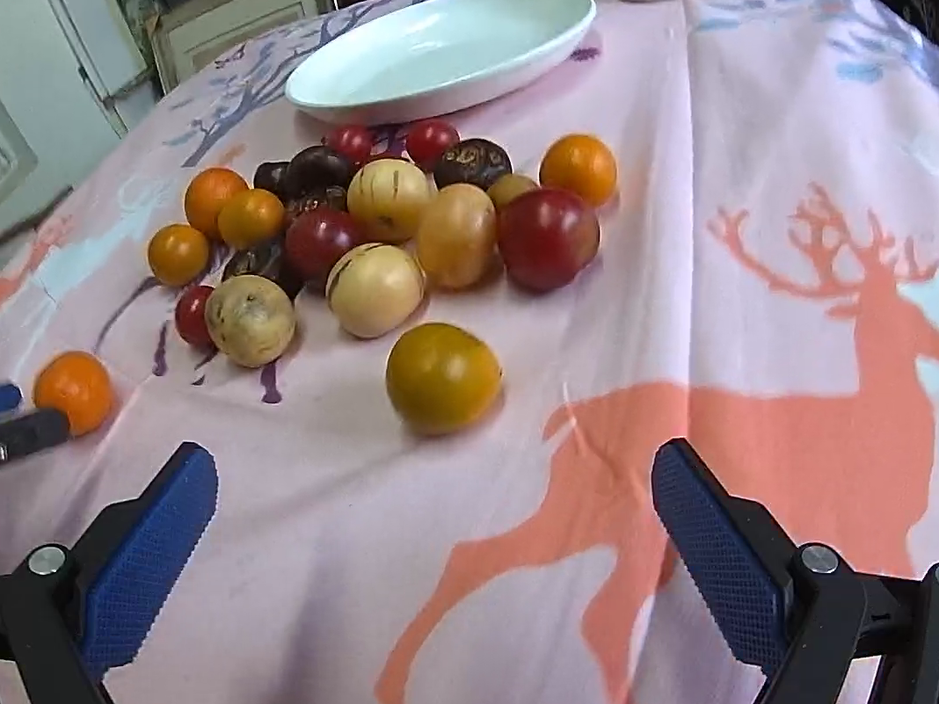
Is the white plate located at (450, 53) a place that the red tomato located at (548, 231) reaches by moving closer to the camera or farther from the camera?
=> Farther.
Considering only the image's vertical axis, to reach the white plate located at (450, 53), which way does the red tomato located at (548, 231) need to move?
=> Up.
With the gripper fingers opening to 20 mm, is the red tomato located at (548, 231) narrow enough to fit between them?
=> No.
